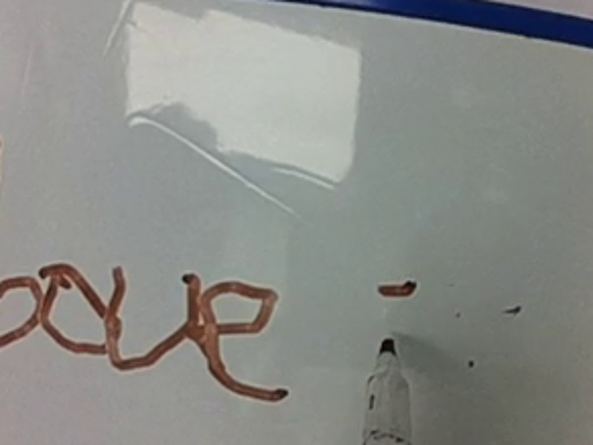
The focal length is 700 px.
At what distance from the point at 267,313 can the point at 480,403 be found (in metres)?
0.051

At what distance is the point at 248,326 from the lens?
15.4cm

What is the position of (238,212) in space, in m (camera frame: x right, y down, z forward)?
(-0.012, -0.002, 0.148)

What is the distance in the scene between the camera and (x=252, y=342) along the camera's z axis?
154 millimetres

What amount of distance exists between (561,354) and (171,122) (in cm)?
9.8

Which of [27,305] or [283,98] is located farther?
[27,305]

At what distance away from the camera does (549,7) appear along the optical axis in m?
0.514

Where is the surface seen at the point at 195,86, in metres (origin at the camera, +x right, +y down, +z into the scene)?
(-0.021, -0.028, 0.143)

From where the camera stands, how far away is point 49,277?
15.9 centimetres

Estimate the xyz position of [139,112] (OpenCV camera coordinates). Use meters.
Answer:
(-0.034, -0.023, 0.147)

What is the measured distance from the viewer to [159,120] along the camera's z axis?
146mm

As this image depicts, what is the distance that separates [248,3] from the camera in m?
0.137

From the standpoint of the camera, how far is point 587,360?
0.143 metres

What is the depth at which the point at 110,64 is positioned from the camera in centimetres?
14.5

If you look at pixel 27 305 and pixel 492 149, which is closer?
pixel 492 149

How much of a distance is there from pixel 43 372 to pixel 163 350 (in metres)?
0.034

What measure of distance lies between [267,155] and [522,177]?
0.173 feet

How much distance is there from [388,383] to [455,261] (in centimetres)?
2.9

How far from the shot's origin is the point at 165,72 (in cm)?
14.4

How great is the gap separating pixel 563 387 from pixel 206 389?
0.266 ft
